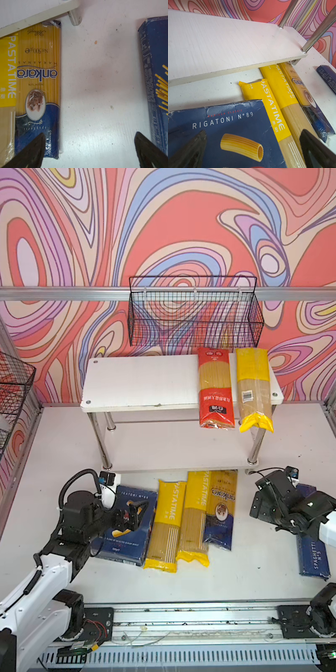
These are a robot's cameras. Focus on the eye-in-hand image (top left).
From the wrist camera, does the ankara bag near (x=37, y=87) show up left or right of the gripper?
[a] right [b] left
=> b
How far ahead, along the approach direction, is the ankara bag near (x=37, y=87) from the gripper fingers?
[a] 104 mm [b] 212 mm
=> a
